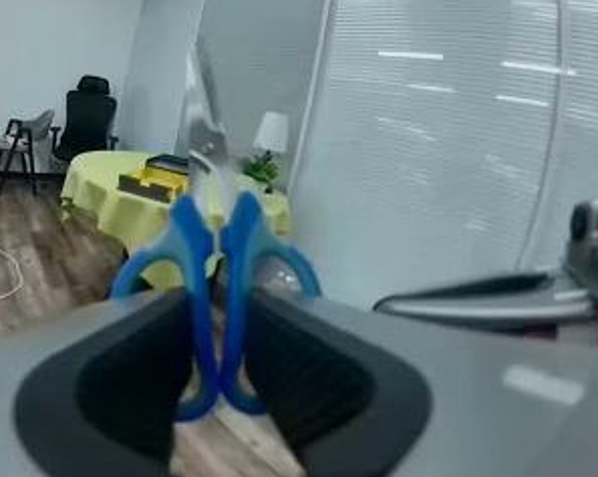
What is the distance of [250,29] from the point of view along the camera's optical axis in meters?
1.596

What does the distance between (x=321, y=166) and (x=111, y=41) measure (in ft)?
8.753

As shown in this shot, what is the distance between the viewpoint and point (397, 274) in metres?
1.456

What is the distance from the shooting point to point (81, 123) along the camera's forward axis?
89.98 inches

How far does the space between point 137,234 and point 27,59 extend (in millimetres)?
2605

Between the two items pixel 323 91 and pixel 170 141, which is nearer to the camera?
pixel 323 91

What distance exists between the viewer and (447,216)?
1.302m

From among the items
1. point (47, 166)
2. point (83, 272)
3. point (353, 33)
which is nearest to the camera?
point (353, 33)

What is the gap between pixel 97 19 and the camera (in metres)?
2.019

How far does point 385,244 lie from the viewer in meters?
1.458

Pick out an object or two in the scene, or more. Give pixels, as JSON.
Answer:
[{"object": "scissors", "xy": [216, 274]}]

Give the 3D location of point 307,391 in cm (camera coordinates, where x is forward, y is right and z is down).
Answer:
(9.0, 0.4, 4.4)

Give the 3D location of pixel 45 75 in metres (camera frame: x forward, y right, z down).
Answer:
(1.901, -2.364, -1.425)

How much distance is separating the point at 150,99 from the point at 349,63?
1.834m

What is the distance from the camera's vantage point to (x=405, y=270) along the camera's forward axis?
143.6 centimetres

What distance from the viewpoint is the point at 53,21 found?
66.71 inches

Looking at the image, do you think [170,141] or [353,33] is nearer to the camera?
[353,33]

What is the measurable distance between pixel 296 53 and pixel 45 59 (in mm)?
2466
